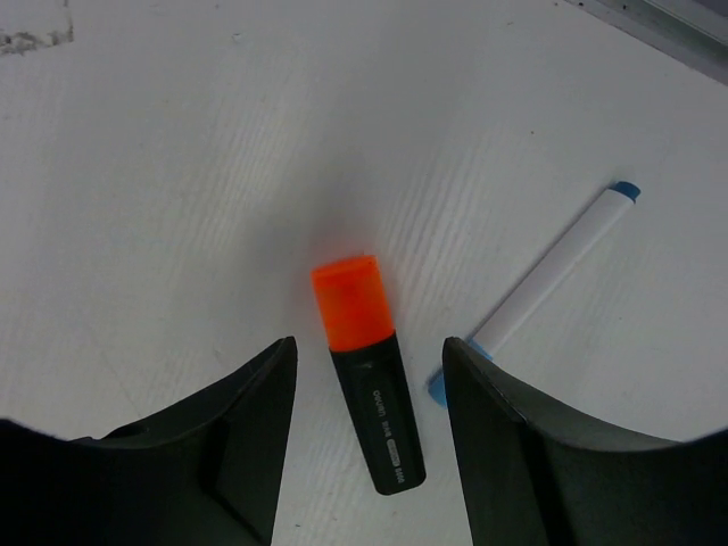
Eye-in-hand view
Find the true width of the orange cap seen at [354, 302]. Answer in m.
Around 0.026 m.
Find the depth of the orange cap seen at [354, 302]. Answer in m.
Around 0.169 m.
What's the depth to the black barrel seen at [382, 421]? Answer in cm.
Around 18.2 cm.
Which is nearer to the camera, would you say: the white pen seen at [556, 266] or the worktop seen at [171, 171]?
The worktop.
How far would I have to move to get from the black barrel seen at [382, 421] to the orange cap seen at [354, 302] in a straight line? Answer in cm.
Around 5.2 cm.
